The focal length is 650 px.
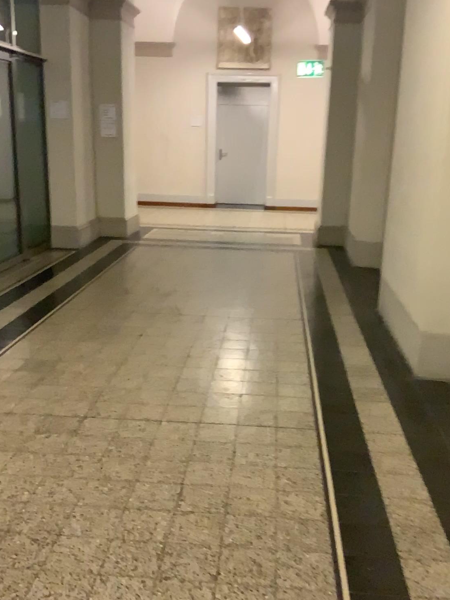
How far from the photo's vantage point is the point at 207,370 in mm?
4056

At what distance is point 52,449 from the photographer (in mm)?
3029

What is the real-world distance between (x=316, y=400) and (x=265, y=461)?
779 millimetres

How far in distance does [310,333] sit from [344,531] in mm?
2436

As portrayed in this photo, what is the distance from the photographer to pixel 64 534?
7.86 feet

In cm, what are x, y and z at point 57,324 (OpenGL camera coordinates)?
(-125, -18, -488)

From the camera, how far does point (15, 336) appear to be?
15.0 feet

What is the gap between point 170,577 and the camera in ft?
7.17

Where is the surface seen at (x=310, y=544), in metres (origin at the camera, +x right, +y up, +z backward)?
(0.31, -0.89, -2.37)

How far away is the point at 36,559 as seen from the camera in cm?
226

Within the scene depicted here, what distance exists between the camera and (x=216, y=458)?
9.79ft

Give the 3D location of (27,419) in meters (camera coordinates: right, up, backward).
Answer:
(-1.01, -0.61, -3.34)

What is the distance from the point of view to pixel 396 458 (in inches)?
119

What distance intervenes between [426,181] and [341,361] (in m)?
1.26

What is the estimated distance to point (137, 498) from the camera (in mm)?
2650
